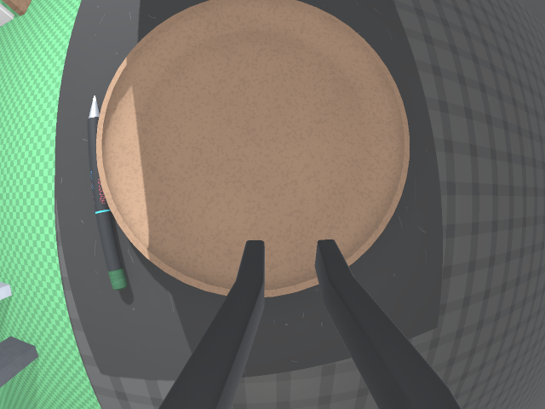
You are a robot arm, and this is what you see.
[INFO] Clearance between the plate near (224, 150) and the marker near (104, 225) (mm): 9
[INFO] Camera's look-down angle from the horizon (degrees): 84
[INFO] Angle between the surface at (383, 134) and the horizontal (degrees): 28
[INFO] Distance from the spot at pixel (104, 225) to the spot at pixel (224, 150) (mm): 93
